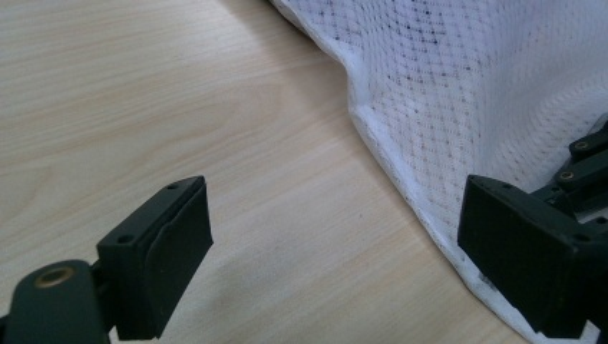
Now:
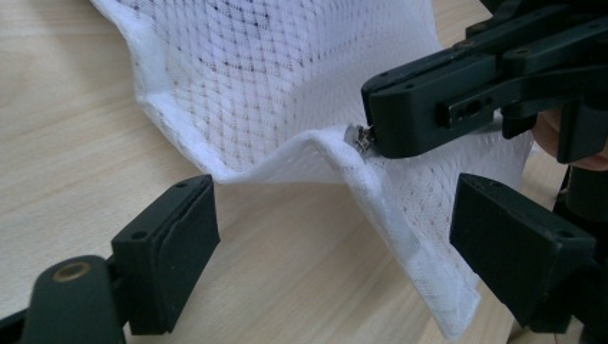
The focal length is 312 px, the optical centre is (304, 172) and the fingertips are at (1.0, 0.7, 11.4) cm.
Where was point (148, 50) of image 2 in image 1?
[359, 73]
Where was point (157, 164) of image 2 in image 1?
[360, 163]
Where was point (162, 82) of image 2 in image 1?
[366, 97]
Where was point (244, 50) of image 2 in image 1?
[424, 66]
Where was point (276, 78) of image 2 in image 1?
[456, 88]
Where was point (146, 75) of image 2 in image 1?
[357, 91]
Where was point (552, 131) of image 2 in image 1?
out of view
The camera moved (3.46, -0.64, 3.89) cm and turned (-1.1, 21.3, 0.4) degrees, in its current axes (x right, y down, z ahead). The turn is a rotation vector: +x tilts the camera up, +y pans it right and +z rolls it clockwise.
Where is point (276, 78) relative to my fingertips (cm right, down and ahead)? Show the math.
Same point in image 1: (456, 88)
Lens distortion: small
With the camera's turn undone = (456, 88) rotated by (1.1, -21.3, -0.4) degrees = (329, 89)
Shift in x = 329 - 276 = 53 px
Pixels from centre = 329 - 304 = 25 px
Depth = (focal length * move right - pixels from centre * move ahead) / shift = (312 * 3.46 - 25 * 3.89) / 53 = (1079.52 - 97.25) / 53 = 982.27 / 53 = 18.5 cm
Right of the camera = (x - centre x) * depth / focal length = (276 - 304) * 18.5 / 312 = -1.7 cm
Down from the camera = (y - centre y) * depth / focal length = (78 - 172) * 18.5 / 312 = -5.6 cm
Offset = (right, down, depth) - fingertips = (-1.7, -5.6, 18.5) - (1.0, 0.7, 11.4) = (-2.7, -6.3, 7.1) cm
Between the fingers? no
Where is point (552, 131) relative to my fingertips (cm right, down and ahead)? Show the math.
Same point in image 1: out of view, so can't triangulate
Estimated depth: about 15.5 cm
Right of the camera: about 12.5 cm
Down from the camera: about -2.1 cm
Offset = (right, down, depth) - fingertips = (12.5, -2.1, 15.5) - (1.0, 0.7, 11.4) = (11.5, -2.8, 4.1) cm
Between the fingers? no
